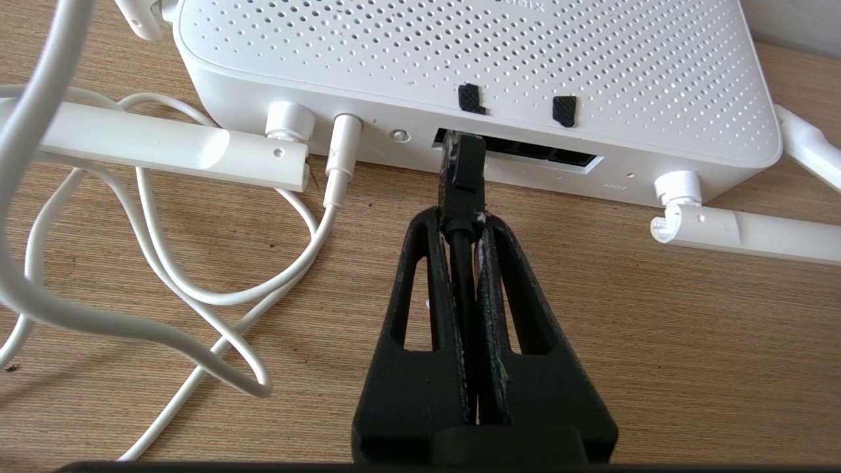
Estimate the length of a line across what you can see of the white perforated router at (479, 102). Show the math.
Actual span ≈ 18.0 cm
Edge pixels: (202, 102), (771, 102)
Span in the image = 771 - 202 = 569 px
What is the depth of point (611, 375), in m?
0.134
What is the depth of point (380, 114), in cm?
11.9
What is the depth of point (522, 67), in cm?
12.7
